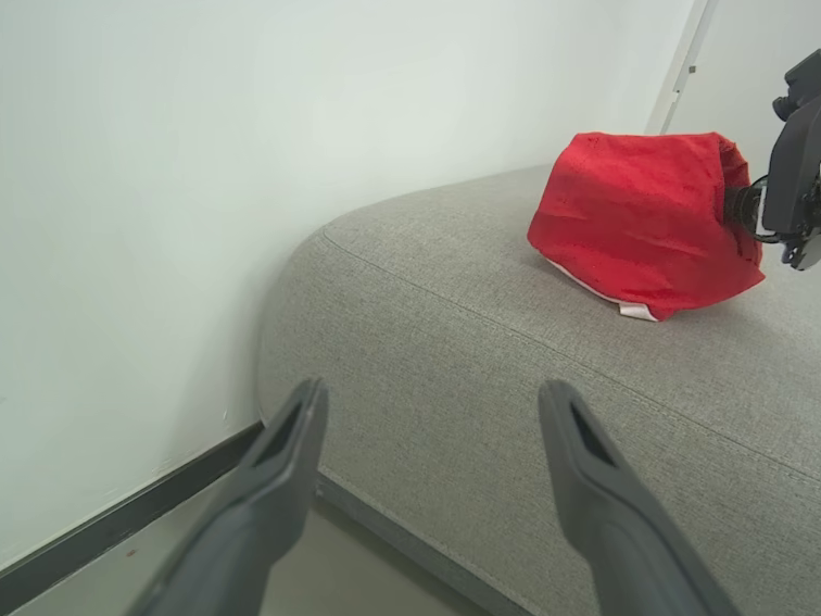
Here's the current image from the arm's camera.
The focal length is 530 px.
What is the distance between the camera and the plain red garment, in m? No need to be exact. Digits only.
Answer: 0.38
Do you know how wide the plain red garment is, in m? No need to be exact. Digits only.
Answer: 0.15
